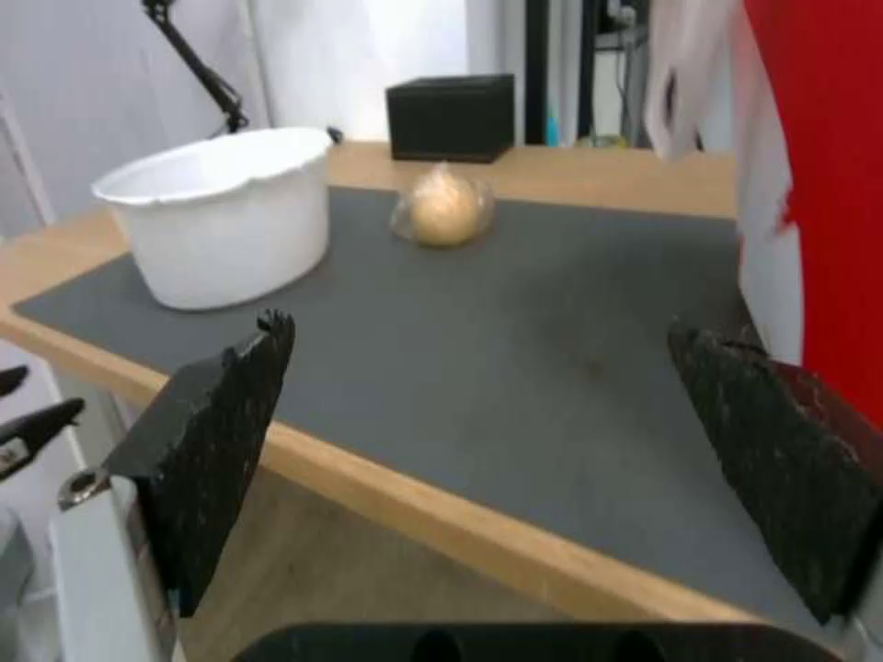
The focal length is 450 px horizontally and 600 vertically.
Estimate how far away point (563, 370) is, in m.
0.338
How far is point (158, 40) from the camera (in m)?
1.104
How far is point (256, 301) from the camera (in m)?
0.456
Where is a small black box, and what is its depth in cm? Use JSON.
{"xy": [452, 114], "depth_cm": 74.4}
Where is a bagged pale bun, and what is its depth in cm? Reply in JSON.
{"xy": [445, 208], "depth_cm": 48.7}
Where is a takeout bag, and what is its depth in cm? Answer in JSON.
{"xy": [819, 183], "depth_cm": 17.1}
